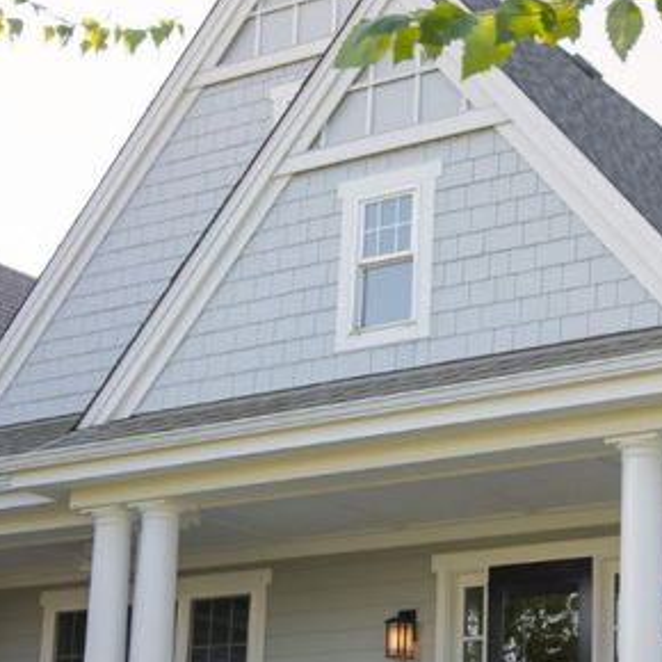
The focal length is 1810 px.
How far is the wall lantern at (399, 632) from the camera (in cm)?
1393.0
